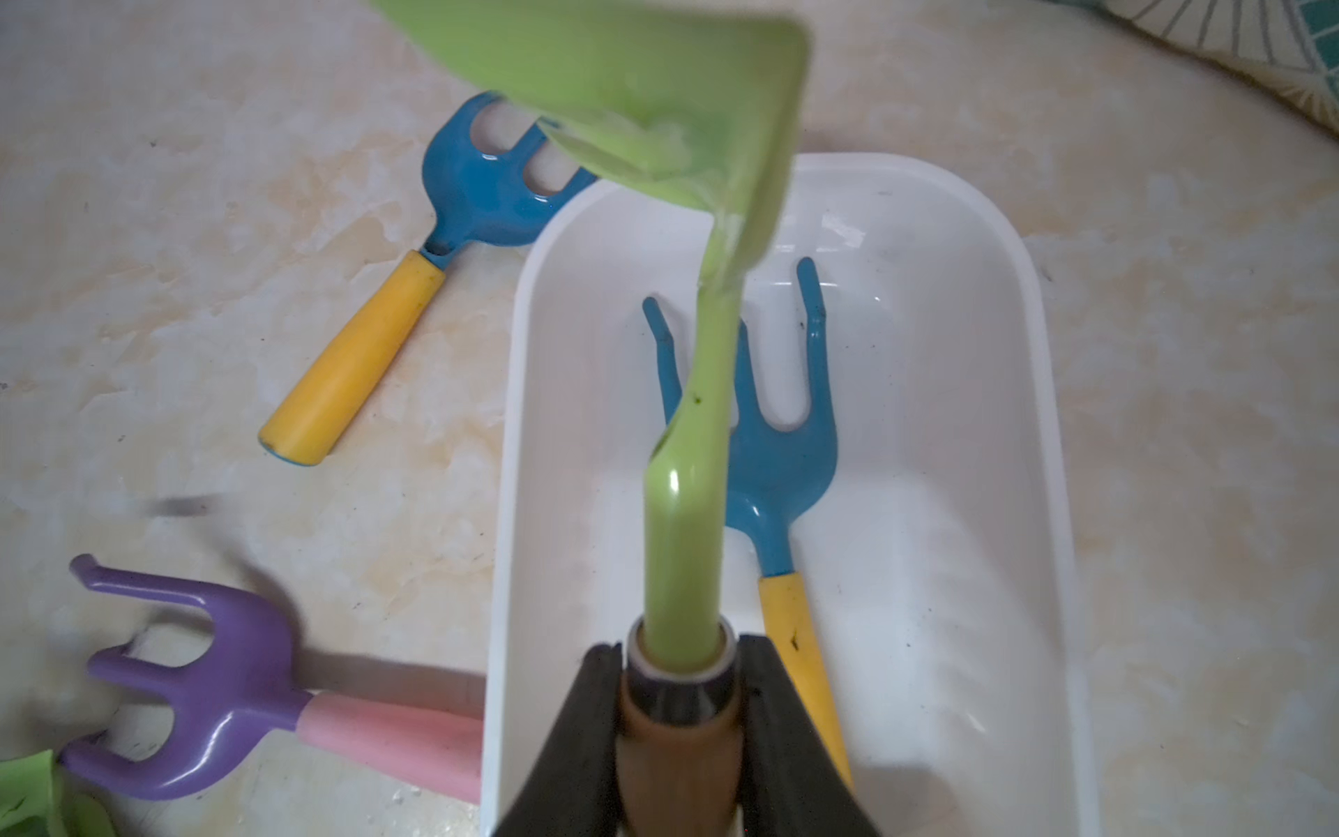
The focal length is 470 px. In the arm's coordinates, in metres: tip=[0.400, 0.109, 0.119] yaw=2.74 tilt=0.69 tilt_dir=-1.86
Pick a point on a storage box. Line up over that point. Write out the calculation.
Storage box: pixel (963, 550)
Going straight down, the gripper lands at: (675, 679)
Gap right in the picture ≈ 0.102 m
Gap up in the picture ≈ 0.021 m
Picture right, in the arm's axes = (cos(yaw), sin(yaw)) = (cos(2.74), sin(2.74)) = (-0.920, 0.391)
Picture up, in the arm's axes = (-sin(yaw), cos(yaw)) = (-0.391, -0.920)
Move = gap right × picture right + gap up × picture up = 0.102 × (-0.920, 0.391) + 0.021 × (-0.391, -0.920) = (-0.102, 0.021) m
Target = tip + move = (0.400, 0.109) + (-0.102, 0.021) = (0.298, 0.130) m
Length of the move = √((-0.102)² + 0.021²) = 0.104 m
Lined up to begin with (within 0.02 m)? 0.104 ≥ 0.02, so no
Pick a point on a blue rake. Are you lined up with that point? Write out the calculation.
Blue rake: pixel (779, 463)
Going straight down, the gripper lands at: (675, 679)
Gap right in the picture ≈ 0.034 m
Gap up in the picture ≈ 0.053 m
Picture right, in the arm's axes = (cos(yaw), sin(yaw)) = (cos(2.74), sin(2.74)) = (-0.920, 0.391)
Picture up, in the arm's axes = (-sin(yaw), cos(yaw)) = (-0.391, -0.920)
Move = gap right × picture right + gap up × picture up = 0.034 × (-0.920, 0.391) + 0.053 × (-0.391, -0.920) = (-0.052, -0.035) m
Target = tip + move = (0.400, 0.109) + (-0.052, -0.035) = (0.348, 0.074) m
Length of the move = √((-0.052)² + (-0.035)²) = 0.063 m
Lined up (within 0.02 m)? 0.063 ≥ 0.02, so no
